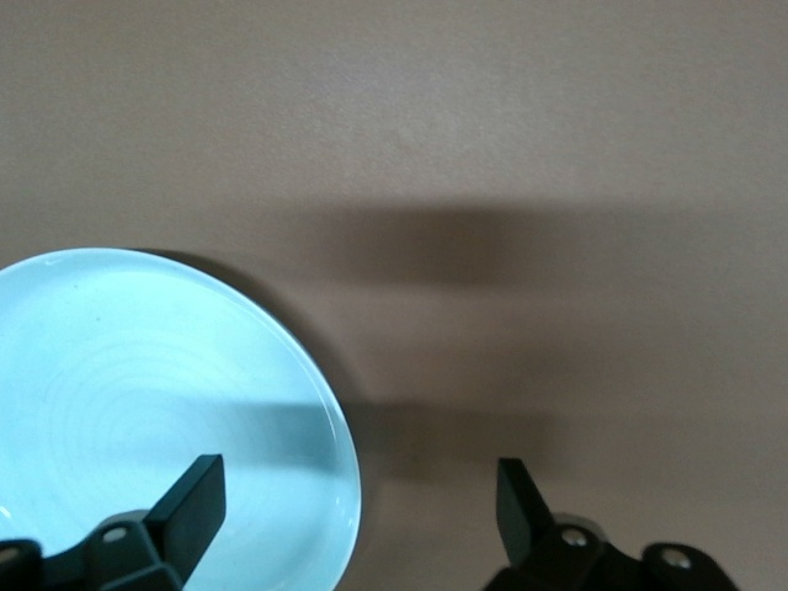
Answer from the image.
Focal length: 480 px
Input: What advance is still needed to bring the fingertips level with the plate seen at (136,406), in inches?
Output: 1.5
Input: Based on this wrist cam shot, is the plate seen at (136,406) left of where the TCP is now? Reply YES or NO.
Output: YES
